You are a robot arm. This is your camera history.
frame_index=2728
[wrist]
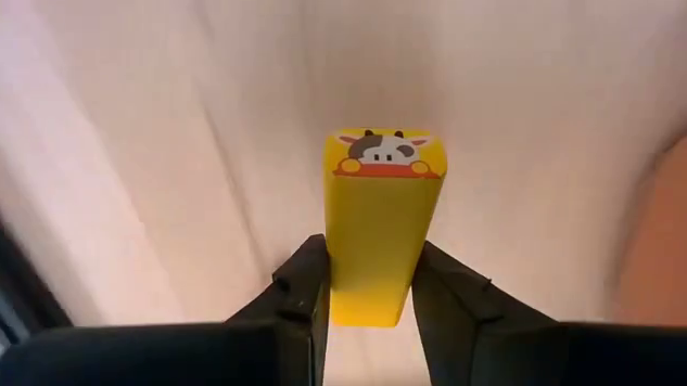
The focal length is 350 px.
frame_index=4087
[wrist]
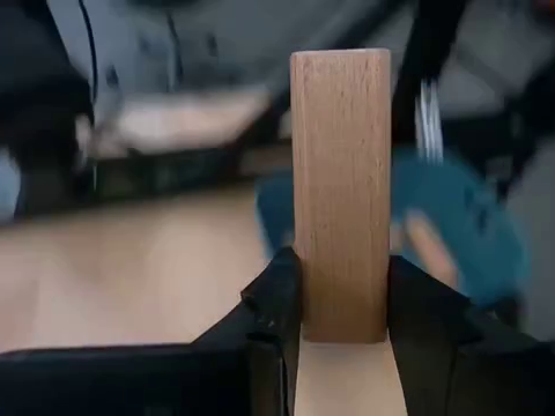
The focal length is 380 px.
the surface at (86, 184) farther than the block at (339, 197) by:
285 millimetres
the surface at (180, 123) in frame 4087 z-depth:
425 millimetres
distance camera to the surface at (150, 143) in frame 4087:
401 millimetres
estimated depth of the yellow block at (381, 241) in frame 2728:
83 millimetres
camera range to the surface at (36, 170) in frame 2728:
155 millimetres
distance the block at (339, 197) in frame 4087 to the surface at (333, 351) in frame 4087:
233 millimetres
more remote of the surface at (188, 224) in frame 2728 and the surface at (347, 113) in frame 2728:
the surface at (188, 224) in frame 2728
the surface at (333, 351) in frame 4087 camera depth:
293 millimetres
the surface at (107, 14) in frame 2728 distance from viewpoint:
127 millimetres
